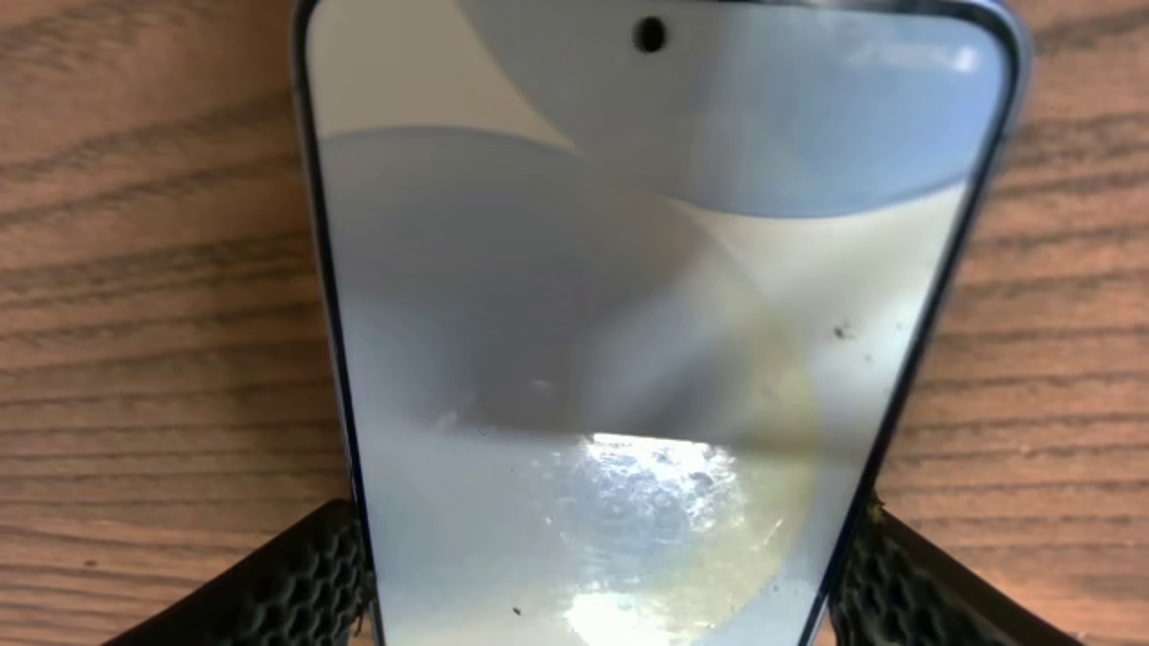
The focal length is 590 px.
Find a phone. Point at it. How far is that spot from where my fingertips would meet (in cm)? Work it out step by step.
Where the fingertips would meet: pixel (569, 530), depth ≈ 9.5 cm
Phone: pixel (649, 189), depth ≈ 6.4 cm
Forward = object depth − fingertip depth = 6.4 − 9.5 = -3.1 cm
Right of the fingertips ≈ 0.9 cm
Down from the fingertips ≈ -4.9 cm
Straight-line distance = √(forward² + right² + down²) = √((-3.1)² + 0.9² + (-4.9)²) = 5.9 cm
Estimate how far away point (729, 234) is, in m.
0.066
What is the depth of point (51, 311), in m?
0.086
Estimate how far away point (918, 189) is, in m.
0.063
